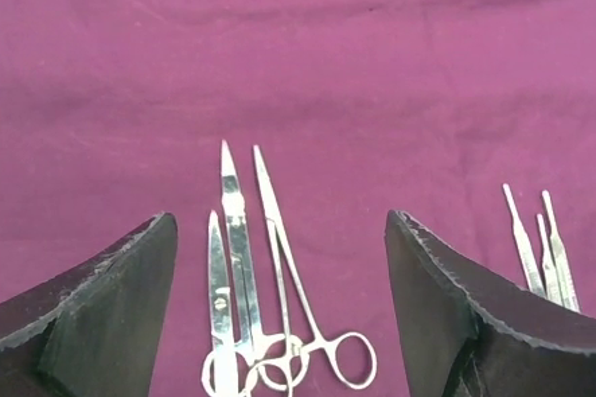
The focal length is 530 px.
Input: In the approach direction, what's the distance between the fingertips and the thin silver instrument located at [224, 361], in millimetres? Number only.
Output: 10
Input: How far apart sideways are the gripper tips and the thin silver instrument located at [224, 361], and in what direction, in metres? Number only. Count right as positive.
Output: -0.036
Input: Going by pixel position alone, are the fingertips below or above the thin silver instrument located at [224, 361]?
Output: Above
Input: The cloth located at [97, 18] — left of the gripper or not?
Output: Yes
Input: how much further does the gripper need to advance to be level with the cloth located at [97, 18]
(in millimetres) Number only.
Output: 165
